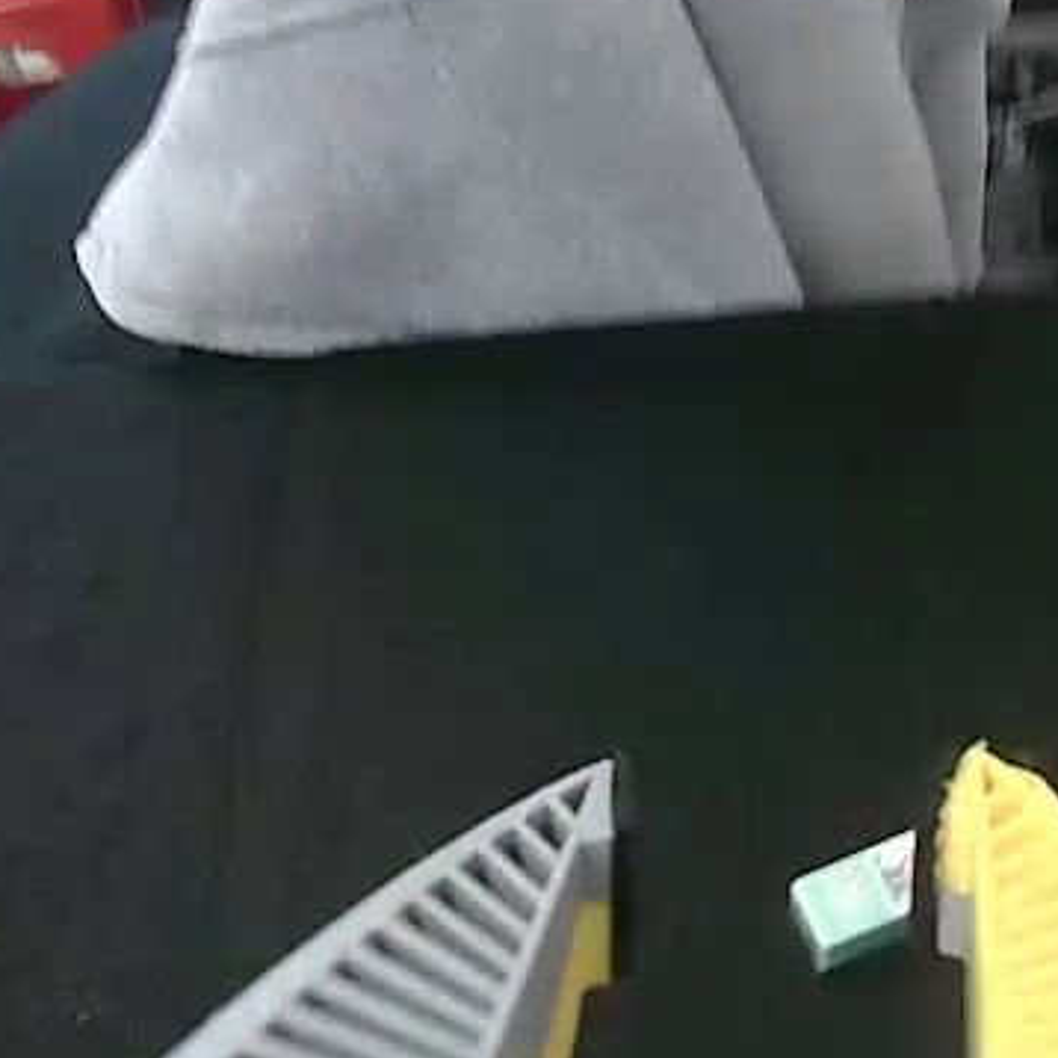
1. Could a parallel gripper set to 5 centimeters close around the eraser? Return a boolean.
true
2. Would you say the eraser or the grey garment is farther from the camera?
the grey garment
